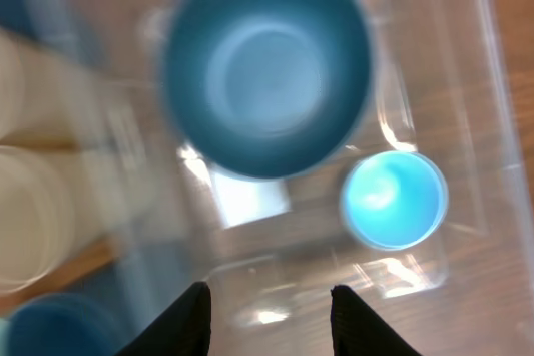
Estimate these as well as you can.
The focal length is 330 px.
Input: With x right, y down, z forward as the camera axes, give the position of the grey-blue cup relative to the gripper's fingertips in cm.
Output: (-0.6, -14.5, 21.1)
